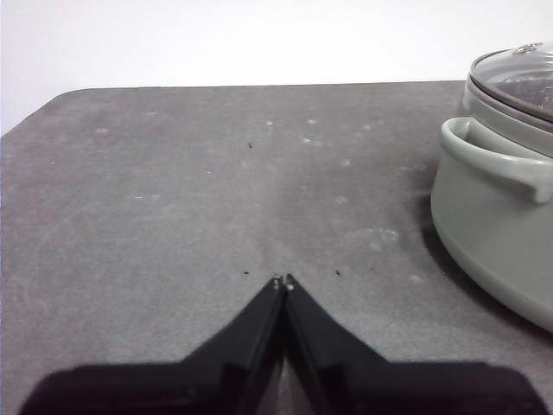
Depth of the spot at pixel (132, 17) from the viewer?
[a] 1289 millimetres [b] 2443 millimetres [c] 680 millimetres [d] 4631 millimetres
c

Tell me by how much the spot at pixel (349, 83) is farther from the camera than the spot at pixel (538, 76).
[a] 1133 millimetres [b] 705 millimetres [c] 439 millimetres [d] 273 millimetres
c

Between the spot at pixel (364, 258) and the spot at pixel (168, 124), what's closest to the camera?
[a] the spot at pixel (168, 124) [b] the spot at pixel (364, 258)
b

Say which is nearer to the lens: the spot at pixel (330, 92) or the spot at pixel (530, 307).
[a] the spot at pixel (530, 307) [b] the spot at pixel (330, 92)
a

